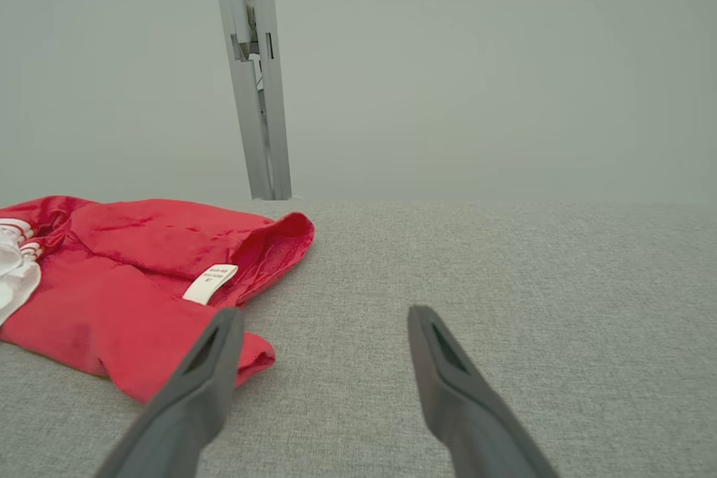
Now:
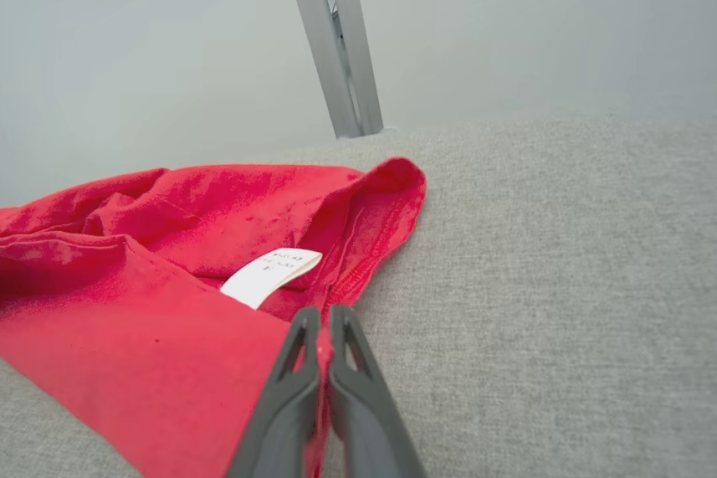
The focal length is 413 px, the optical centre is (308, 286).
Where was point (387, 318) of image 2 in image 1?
[285, 308]
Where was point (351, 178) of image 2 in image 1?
[266, 223]
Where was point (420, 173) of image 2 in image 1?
[311, 225]
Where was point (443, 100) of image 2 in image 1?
[339, 184]
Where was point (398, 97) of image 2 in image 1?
[305, 175]
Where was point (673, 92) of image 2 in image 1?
[468, 203]
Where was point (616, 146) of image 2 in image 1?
[429, 229]
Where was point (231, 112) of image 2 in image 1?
[161, 161]
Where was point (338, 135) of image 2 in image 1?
[254, 196]
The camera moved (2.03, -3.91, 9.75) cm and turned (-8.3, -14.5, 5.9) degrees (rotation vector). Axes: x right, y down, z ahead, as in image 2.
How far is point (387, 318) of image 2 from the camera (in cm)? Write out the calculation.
In image 1: (285, 308)
Lens distortion: small
Corrected for the turn = (285, 308) rotated by (8.3, 14.5, -5.9) degrees = (390, 244)
Disparity in y = 244 - 318 = -74 px
Pixels from centre = 244 - 286 = -42 px
Depth = (focal length * move down - pixels from centre * move ahead) / disparity = (413 * (-3.91) - (-42) * 9.75) / (-74) = (-1614.83 - (-409.5)) / (-74) = -1205.33 / (-74) = 16.3 cm
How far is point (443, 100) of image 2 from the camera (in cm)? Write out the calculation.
In image 1: (339, 184)
Lens distortion: small
Corrected for the turn = (339, 184) rotated by (8.3, 14.5, -5.9) degrees = (438, 102)
Disparity in x = 438 - 443 = -5 px, too small to triangulate
Depth by eye ~ 57.6 cm
